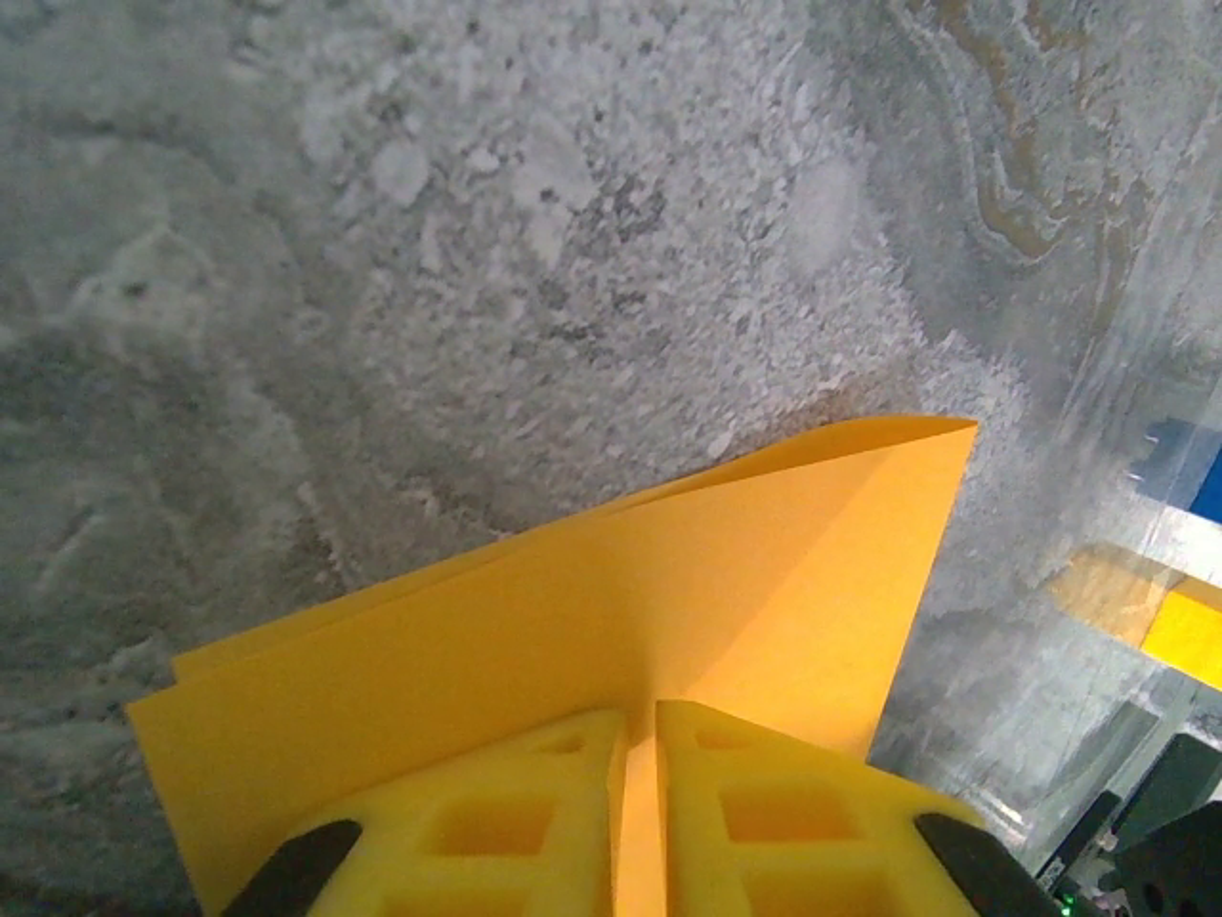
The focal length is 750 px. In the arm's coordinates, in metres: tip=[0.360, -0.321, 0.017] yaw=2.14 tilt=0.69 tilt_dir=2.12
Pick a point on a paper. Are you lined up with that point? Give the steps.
Paper: pixel (631, 614)
Spot straight below the gripper: (624, 735)
Error right in the picture ≈ -0.002 m
Error up in the picture ≈ 0.021 m
Picture right, in the arm's axes = (cos(yaw), sin(yaw)) = (cos(2.14), sin(2.14)) = (-0.539, 0.842)
Picture up, in the arm's axes = (-sin(yaw), cos(yaw)) = (-0.842, -0.539)
Move = error right * picture right + error up * picture up = -0.002 * (-0.539, 0.842) + 0.021 * (-0.842, -0.539) = (-0.017, -0.013) m
Goal = tip + move = (0.360, -0.321) + (-0.017, -0.013) = (0.343, -0.334) m
Distance to move = sqrt((-0.017)^2 + (-0.013)^2) = 0.021 m
Lined up (within 0.02 m)? 0.021 >= 0.02, so no
